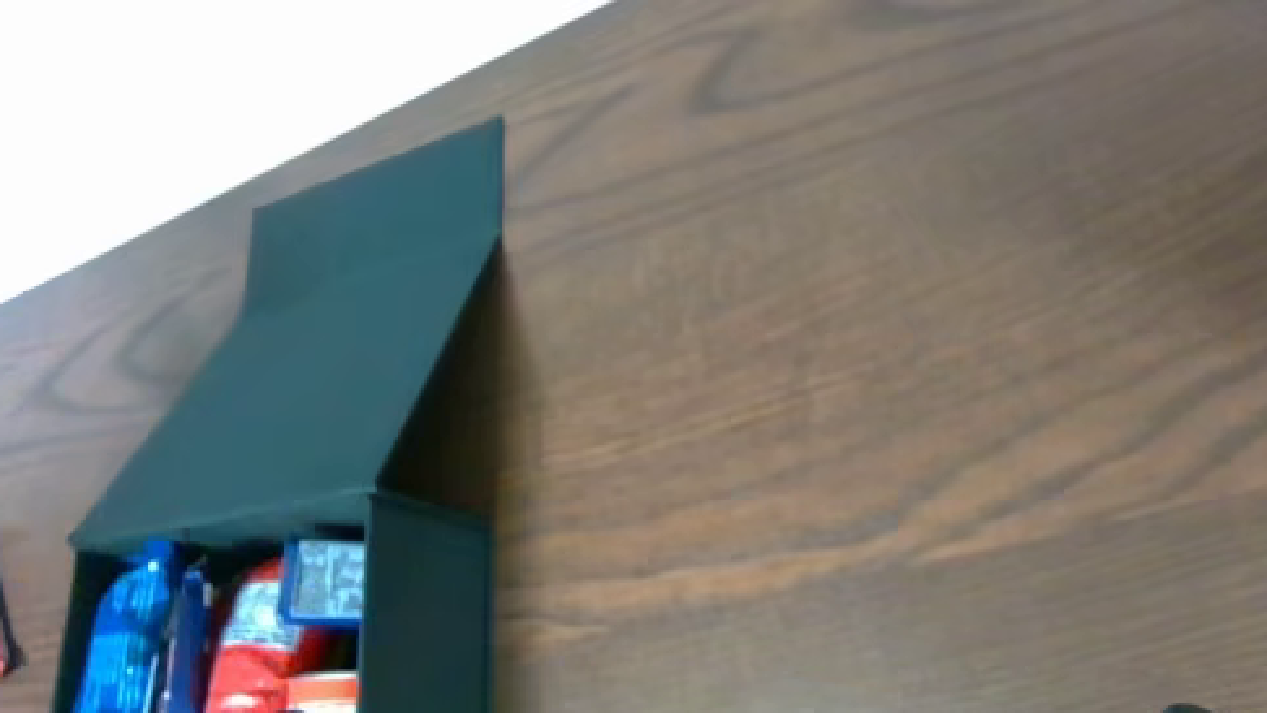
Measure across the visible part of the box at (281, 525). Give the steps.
Actual size ≈ 20.9 cm
Edges: (84, 522), (487, 529)
Apparent size = √((487 − 84)² + (529 − 522)²) = 403 px
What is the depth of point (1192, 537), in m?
0.300
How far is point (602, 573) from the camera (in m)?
0.389
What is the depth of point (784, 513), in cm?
36.2
